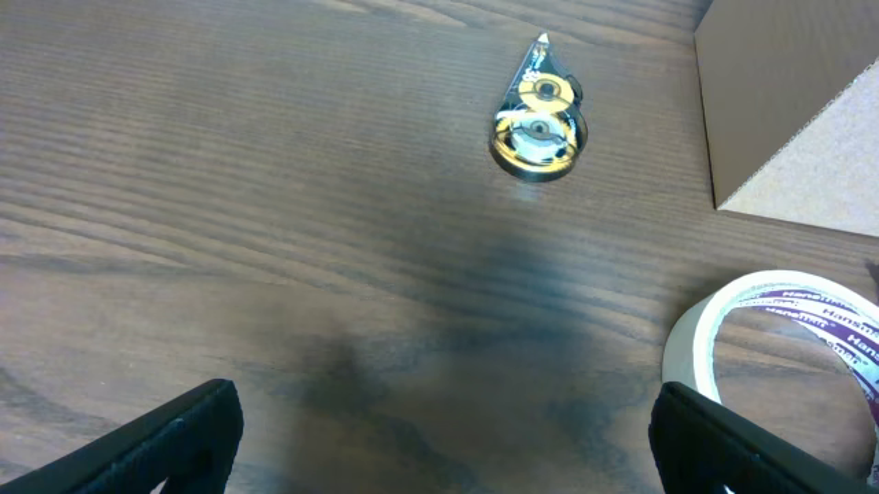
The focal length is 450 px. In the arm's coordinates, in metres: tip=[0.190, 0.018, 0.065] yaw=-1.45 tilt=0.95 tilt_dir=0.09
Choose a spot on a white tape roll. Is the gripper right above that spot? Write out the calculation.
White tape roll: at (819, 303)
Spot straight below the gripper: (431, 438)
Gap right in the picture ≈ 0.152 m
Gap up in the picture ≈ 0.048 m
Picture right, in the arm's axes = (cos(yaw), sin(yaw)) = (cos(-1.45), sin(-1.45)) = (0.121, -0.993)
Picture up, in the arm's axes = (-sin(yaw), cos(yaw)) = (0.993, 0.121)
Move = gap right × picture right + gap up × picture up = 0.152 × (0.121, -0.993) + 0.048 × (0.993, 0.121) = (0.066, -0.145) m
Goal = tip + move = (0.190, 0.018) + (0.066, -0.145) = (0.256, -0.127) m
Length of the move = √(0.066² + (-0.145)²) = 0.159 m
Lined up (within 0.02 m)? 0.159 ≥ 0.02, so no
